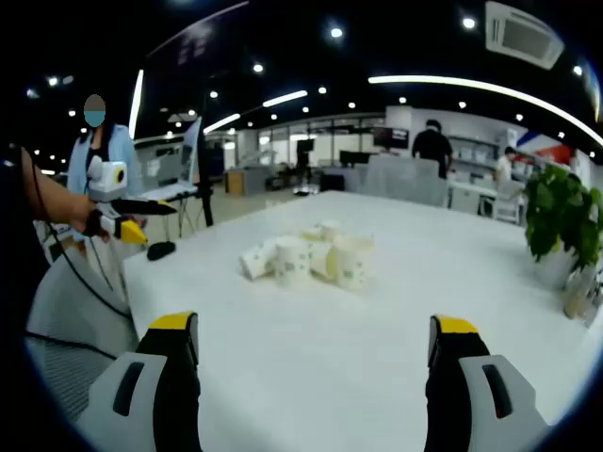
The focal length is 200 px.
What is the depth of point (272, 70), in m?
2.921
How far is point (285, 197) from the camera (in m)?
4.695
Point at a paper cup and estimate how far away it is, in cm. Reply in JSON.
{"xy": [352, 250], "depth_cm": 31.7}
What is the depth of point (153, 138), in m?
3.999
